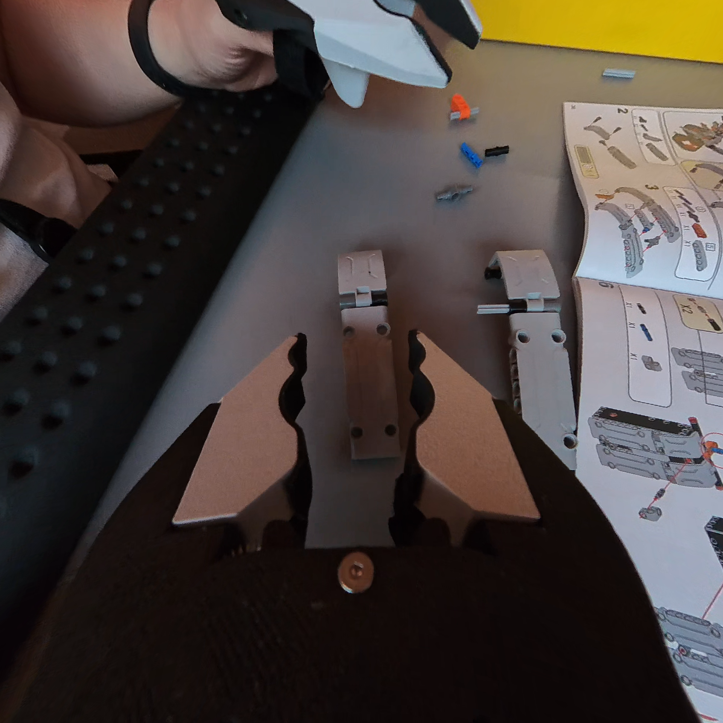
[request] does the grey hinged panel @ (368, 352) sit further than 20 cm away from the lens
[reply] No.
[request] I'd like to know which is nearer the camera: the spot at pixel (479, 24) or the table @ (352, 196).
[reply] The spot at pixel (479, 24).
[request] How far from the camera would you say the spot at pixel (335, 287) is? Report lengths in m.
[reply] 0.188 m.
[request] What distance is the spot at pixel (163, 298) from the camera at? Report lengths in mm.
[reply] 168 mm.
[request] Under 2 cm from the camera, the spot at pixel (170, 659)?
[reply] No.
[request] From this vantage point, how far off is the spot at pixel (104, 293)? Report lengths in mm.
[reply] 170 mm.
